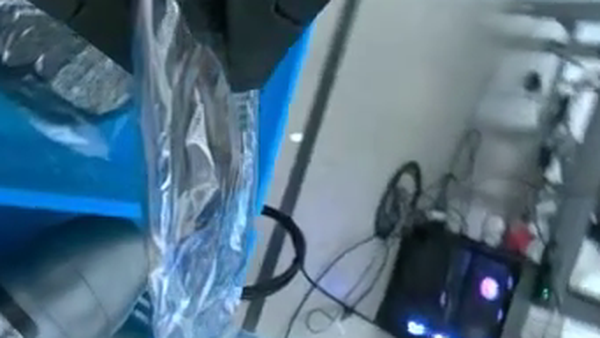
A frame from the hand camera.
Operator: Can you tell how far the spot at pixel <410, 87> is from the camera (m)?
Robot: 2.08 meters
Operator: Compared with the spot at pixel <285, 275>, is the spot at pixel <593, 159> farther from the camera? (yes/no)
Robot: Yes
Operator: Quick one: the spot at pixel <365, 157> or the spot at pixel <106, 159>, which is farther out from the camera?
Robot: The spot at pixel <365, 157>
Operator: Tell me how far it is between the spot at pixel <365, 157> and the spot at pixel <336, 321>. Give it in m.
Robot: 0.62 meters
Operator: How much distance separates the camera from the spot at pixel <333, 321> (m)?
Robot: 2.09 meters
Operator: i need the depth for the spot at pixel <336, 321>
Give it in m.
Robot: 2.11 meters
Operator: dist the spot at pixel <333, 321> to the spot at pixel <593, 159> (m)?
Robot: 1.24 meters
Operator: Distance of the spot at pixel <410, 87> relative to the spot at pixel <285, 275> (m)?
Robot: 1.00 meters
